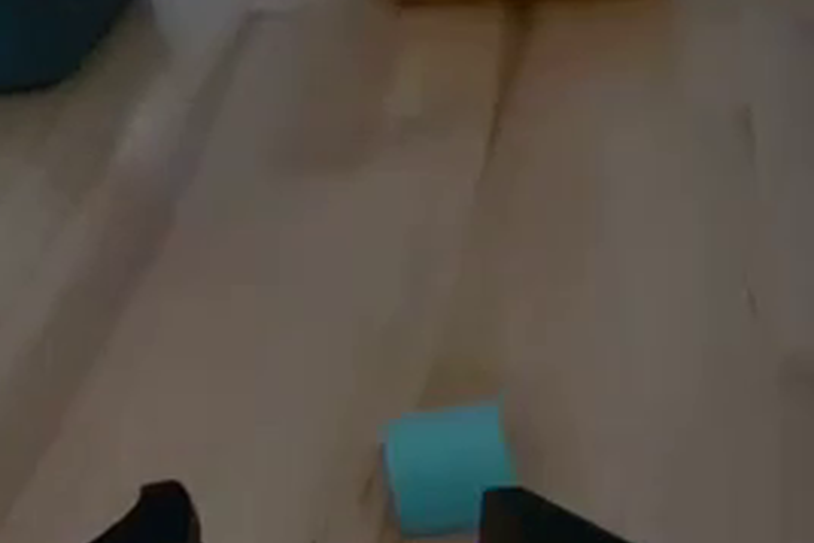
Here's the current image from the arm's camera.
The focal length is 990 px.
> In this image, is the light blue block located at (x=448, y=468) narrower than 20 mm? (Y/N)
N
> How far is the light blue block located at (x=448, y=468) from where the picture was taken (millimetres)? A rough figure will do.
243
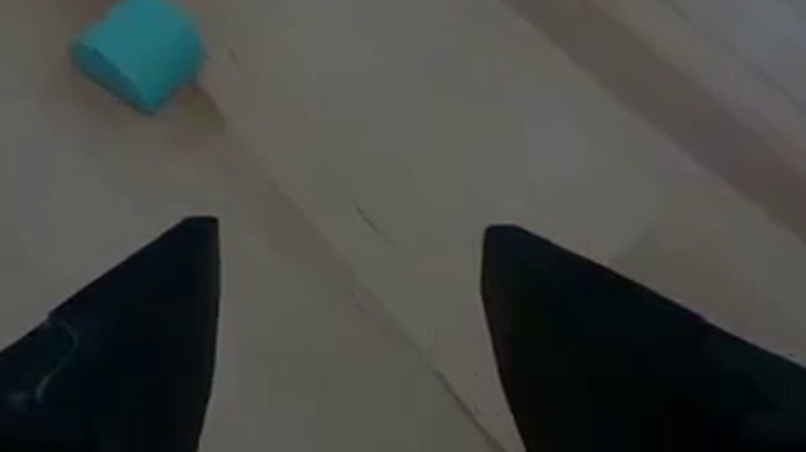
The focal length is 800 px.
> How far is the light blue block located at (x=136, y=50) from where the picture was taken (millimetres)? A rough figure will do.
251
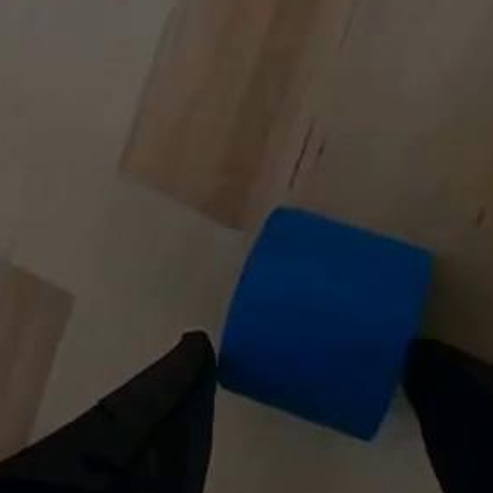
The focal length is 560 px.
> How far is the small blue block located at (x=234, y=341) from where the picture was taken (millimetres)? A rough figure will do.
90
